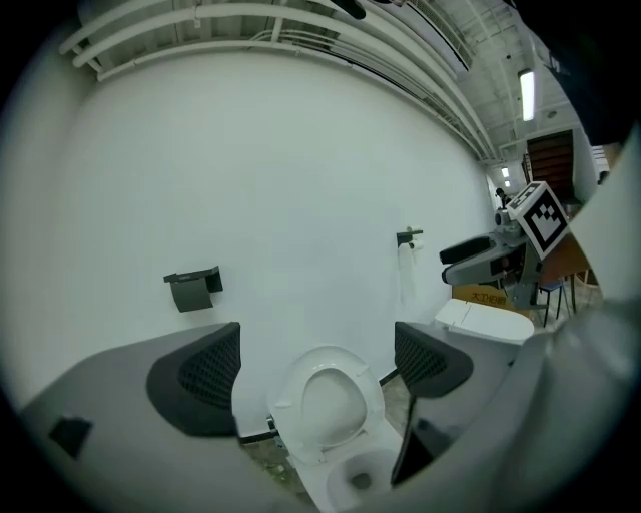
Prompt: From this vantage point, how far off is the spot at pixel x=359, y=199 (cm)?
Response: 75.5 centimeters.

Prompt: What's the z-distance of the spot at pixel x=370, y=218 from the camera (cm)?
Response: 78.4 centimeters.

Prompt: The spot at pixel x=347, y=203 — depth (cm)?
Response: 72.5 centimeters.

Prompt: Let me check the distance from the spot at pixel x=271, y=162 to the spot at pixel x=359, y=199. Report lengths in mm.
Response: 464 millimeters.

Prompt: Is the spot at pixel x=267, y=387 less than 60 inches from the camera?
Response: Yes.

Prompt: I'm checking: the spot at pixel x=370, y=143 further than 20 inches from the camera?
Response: Yes.

